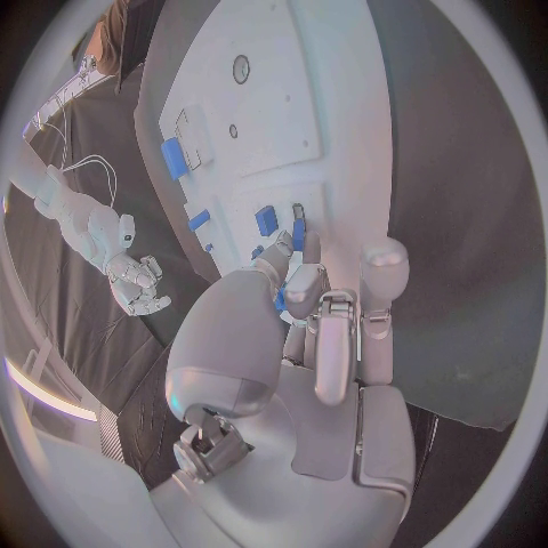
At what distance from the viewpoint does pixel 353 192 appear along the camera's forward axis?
0.345 feet

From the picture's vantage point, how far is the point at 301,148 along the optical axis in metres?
0.107

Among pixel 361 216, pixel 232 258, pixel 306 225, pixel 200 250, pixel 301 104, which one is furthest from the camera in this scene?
pixel 200 250

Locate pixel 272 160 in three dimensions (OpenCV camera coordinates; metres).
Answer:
(-0.004, -0.084, 0.128)

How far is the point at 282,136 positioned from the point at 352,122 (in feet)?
0.186

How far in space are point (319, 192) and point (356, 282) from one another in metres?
0.083

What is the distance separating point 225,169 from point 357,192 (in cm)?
16.1

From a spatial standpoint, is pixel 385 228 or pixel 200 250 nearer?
pixel 385 228

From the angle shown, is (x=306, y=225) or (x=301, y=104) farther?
(x=306, y=225)

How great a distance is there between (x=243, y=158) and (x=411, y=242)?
17.2cm

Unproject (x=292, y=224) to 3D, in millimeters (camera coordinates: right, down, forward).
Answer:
(16, -41, 153)

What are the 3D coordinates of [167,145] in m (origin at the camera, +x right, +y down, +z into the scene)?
(-0.196, -0.185, 0.198)

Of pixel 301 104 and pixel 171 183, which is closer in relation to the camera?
pixel 301 104

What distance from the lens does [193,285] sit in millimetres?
1313

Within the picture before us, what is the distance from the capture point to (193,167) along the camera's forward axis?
0.190 m

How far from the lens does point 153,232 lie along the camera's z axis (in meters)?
0.872

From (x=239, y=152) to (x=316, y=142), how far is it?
0.298ft

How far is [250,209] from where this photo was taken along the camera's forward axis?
0.188 m

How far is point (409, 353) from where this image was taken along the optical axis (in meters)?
0.142

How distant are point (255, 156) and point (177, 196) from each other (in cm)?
36.1

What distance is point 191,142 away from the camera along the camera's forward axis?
6.53 inches

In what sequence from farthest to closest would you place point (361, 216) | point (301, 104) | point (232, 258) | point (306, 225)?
1. point (232, 258)
2. point (306, 225)
3. point (361, 216)
4. point (301, 104)

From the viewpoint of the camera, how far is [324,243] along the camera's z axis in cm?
14.6
